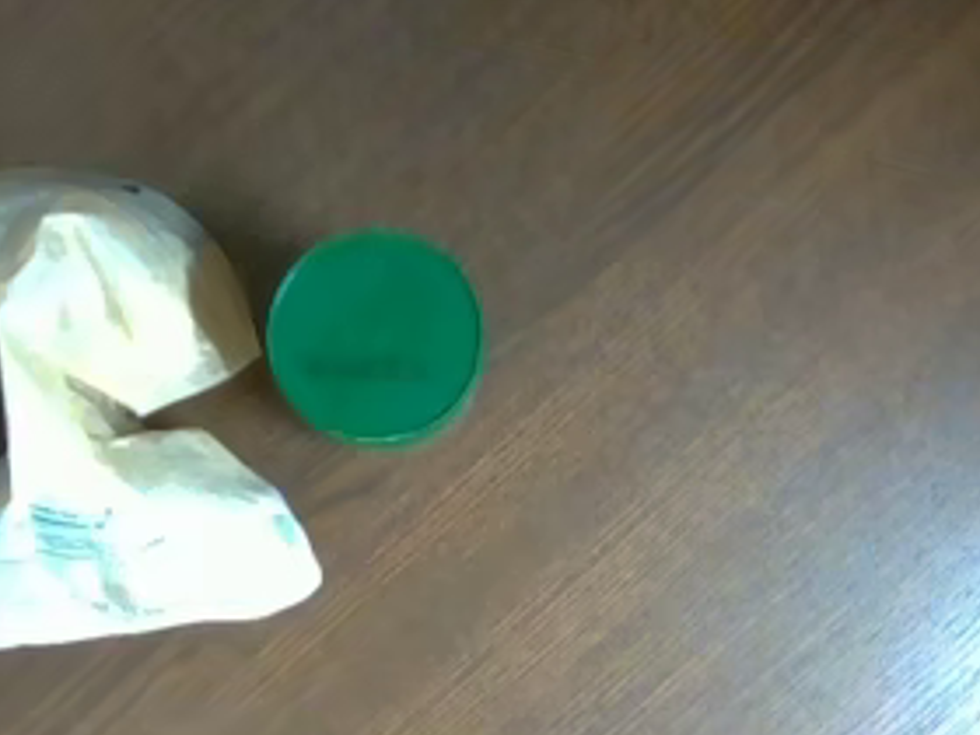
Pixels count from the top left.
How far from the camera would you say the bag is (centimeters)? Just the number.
38
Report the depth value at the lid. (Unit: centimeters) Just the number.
35
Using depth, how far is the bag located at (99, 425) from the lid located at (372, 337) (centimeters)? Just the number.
10
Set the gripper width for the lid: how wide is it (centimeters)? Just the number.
7
